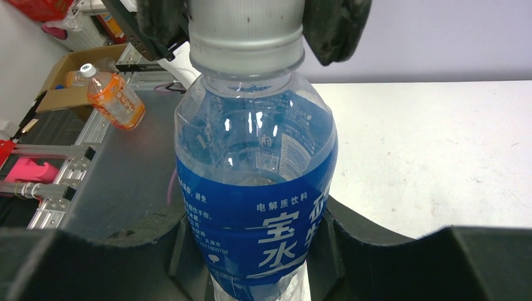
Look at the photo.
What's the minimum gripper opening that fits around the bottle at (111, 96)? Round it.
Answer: 10 centimeters
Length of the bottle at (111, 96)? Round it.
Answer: 20 centimeters
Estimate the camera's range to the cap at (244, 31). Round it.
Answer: 7 centimeters
